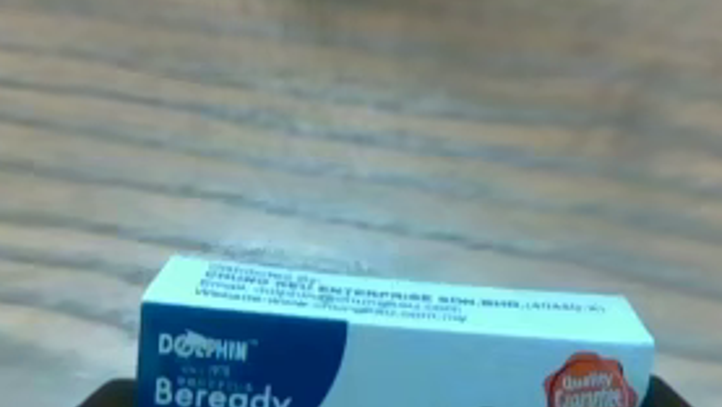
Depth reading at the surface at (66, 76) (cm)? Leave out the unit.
19.5
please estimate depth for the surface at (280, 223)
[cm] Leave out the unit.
20.0
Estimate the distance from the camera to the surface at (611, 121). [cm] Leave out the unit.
19.1
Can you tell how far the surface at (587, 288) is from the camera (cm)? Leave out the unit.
20.0
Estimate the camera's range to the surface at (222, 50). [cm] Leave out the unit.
19.2
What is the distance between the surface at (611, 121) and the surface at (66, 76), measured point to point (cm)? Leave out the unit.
12.6
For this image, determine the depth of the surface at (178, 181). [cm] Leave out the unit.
19.9
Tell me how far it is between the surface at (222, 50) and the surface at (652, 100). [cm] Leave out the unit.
9.9
